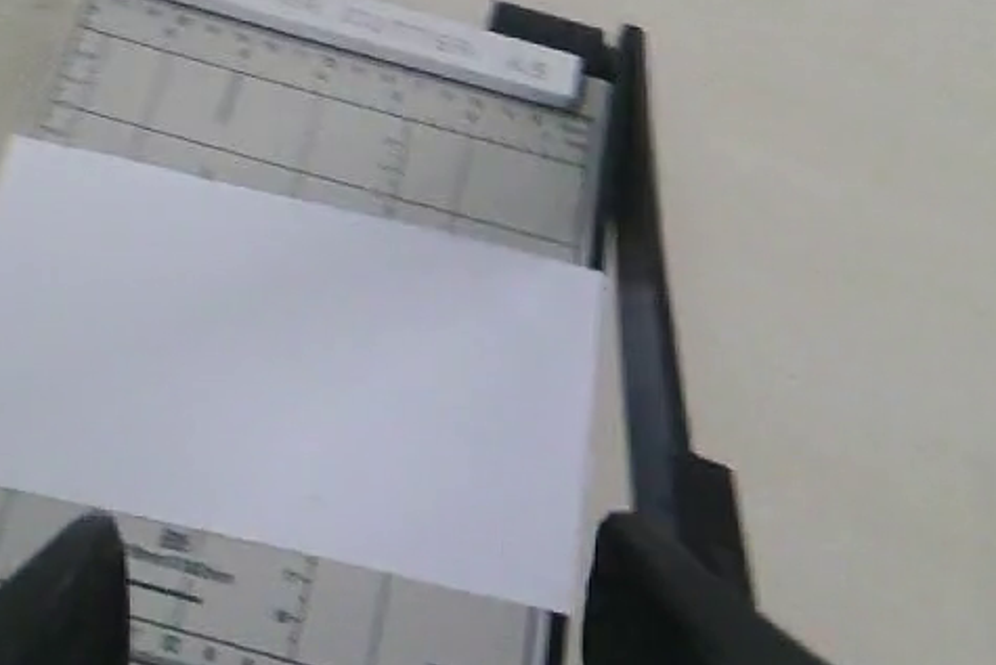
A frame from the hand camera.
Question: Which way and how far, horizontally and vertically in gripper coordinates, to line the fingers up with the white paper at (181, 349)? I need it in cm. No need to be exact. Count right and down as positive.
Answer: [-5, 4]

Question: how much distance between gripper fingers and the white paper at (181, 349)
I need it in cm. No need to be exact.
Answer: 18

